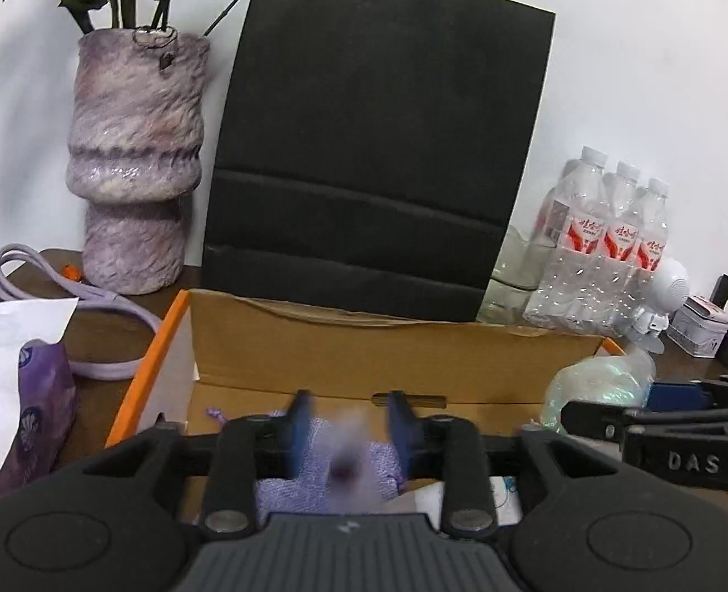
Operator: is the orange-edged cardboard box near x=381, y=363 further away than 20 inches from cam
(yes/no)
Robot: no
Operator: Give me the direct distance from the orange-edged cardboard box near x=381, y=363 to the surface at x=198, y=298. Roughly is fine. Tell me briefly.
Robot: 5 inches
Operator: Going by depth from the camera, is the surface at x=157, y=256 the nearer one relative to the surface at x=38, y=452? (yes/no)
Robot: no
